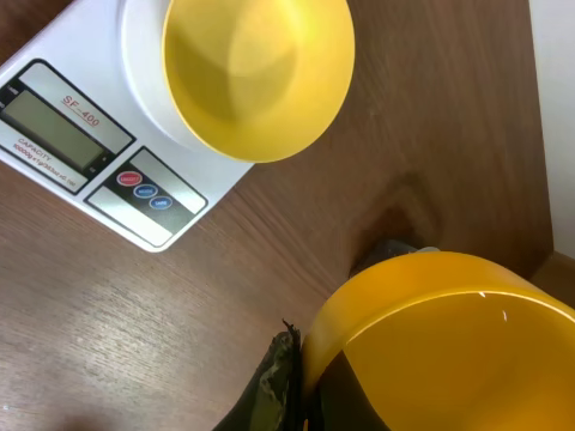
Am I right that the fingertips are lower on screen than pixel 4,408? no
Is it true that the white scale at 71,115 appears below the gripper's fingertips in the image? no
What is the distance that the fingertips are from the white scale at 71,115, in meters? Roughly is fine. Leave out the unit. 0.22
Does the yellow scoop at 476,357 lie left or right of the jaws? right
